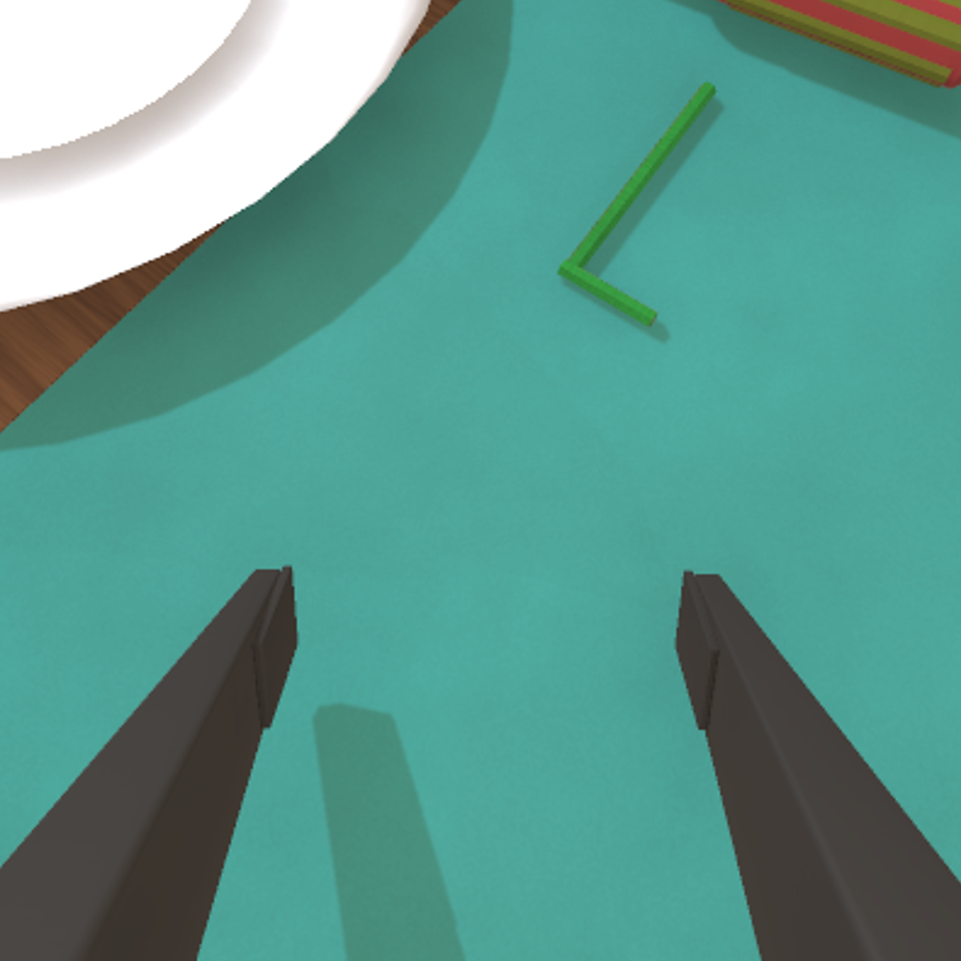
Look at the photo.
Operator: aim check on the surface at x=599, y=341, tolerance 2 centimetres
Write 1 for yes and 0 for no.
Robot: 0
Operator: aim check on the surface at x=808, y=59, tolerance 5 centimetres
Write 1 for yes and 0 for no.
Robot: 0
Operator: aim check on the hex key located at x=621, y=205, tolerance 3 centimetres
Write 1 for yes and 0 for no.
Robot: 0
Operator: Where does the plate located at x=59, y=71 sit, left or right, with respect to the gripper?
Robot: Left for the plate located at x=59, y=71.
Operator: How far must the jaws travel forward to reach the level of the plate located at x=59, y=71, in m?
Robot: It's 0.090 metres.
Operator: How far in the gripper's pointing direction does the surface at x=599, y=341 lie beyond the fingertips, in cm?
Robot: I'd say 4.3 centimetres.
